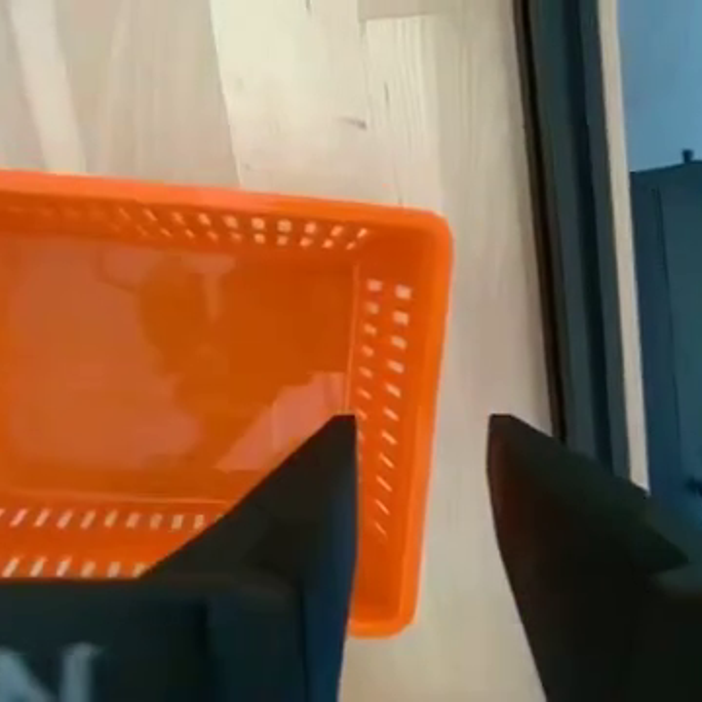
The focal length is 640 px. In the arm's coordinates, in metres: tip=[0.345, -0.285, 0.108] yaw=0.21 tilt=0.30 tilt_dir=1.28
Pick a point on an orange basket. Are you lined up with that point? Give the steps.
Orange basket: pixel (102, 390)
Where the gripper would land: (337, 377)
Offset right in the image ~ -0.076 m
Offset up in the image ~ -0.003 m
Image right, in the arm's axes = (cos(yaw), sin(yaw)) = (cos(0.21), sin(0.21)) = (0.978, 0.208)
Image up, in the arm's axes = (-sin(yaw), cos(yaw)) = (-0.208, 0.978)
Move = offset right * image right + offset up * image up = -0.076 * (0.978, 0.208) + (-0.003) * (-0.208, 0.978) = (-0.074, -0.019) m
Target = tip + move = (0.345, -0.285) + (-0.074, -0.019) = (0.271, -0.304) m
Distance to move = sqrt((-0.074)**2 + (-0.019)**2) = 0.076 m
Lined up (within 0.02 m)? 0.076 >= 0.02, so no
